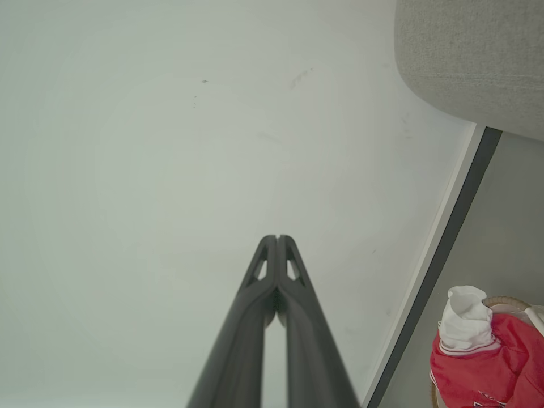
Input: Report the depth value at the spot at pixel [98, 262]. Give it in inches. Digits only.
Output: 25.2
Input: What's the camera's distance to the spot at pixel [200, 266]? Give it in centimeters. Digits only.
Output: 66.0
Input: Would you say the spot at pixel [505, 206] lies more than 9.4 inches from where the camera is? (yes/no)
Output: yes
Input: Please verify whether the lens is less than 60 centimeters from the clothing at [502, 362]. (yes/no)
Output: yes
